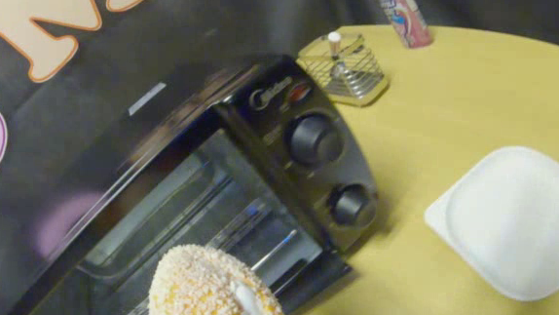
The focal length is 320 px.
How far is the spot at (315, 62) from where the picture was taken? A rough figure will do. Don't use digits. Forty-six centimetres.
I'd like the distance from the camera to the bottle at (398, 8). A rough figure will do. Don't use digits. Forty-five centimetres.
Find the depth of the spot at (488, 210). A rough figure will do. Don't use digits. Twenty-two centimetres.
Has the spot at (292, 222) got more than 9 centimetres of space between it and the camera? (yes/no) Yes.
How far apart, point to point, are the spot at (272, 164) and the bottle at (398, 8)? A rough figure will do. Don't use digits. Forty-five centimetres.
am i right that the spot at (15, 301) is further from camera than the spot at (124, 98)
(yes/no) No.
